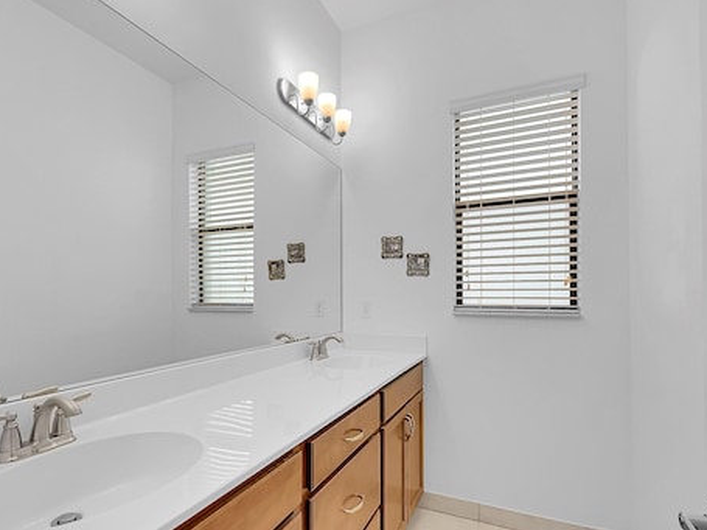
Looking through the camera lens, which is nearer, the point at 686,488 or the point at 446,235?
the point at 686,488

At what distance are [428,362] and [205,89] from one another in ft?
5.38

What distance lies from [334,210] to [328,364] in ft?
2.93

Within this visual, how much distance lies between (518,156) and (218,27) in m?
1.46

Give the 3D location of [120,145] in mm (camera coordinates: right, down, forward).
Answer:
(-661, -334, 1156)

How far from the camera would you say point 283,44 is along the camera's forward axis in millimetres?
2042

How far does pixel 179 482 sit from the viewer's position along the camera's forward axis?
69 centimetres

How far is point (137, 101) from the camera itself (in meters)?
1.22

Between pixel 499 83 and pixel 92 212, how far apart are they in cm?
195

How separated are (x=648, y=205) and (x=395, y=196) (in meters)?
1.14

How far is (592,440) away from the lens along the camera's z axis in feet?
6.27

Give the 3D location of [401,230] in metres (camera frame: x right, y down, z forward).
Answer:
(0.26, -0.18, 2.31)

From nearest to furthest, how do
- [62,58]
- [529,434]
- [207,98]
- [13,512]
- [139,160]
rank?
[13,512] < [62,58] < [139,160] < [207,98] < [529,434]

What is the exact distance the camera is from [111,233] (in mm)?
1118

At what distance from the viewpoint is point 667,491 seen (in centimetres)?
142

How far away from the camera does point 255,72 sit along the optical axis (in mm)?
1849

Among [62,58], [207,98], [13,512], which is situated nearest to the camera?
[13,512]

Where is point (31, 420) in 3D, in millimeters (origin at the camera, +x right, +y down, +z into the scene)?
(-726, 351, 874)

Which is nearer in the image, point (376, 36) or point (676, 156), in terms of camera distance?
point (676, 156)

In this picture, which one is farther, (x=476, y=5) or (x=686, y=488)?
(x=476, y=5)

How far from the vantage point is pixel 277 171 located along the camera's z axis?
1.92 metres

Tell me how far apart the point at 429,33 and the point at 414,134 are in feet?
1.79

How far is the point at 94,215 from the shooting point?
107cm
